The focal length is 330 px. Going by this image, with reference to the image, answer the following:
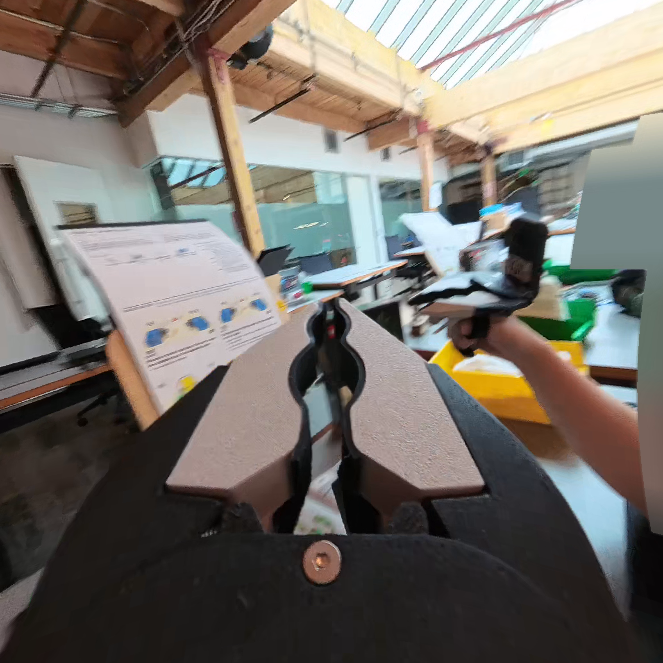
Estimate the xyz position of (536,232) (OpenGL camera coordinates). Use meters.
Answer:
(0.240, 0.115, -0.385)

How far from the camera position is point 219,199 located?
4.67 meters

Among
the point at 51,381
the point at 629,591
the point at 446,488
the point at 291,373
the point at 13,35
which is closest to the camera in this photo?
the point at 446,488

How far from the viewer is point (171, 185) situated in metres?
4.24

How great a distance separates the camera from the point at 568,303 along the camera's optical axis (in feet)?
3.25

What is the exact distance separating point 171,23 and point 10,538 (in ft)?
13.60

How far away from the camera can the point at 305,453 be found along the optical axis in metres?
0.07

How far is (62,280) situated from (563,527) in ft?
14.90

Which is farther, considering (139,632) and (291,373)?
(291,373)

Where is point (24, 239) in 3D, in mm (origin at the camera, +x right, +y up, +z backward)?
(-3236, 968, -3502)

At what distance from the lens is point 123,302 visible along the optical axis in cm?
50.8

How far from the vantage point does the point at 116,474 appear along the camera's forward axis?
0.07 metres

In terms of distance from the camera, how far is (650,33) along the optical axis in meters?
4.39

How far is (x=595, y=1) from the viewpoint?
191.61 inches

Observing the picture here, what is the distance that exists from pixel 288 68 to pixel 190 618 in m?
5.73

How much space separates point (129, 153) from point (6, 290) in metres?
2.17

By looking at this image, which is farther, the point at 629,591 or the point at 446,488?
the point at 629,591

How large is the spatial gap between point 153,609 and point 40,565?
6.785 feet

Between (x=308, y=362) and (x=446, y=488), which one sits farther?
(x=308, y=362)

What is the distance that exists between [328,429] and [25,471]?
2.55 metres

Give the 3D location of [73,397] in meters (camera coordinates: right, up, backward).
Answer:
(-1.130, -0.288, -1.451)

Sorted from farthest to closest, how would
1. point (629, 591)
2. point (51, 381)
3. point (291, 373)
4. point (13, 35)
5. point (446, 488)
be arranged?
point (13, 35) → point (51, 381) → point (629, 591) → point (291, 373) → point (446, 488)

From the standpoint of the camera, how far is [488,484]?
6.4cm
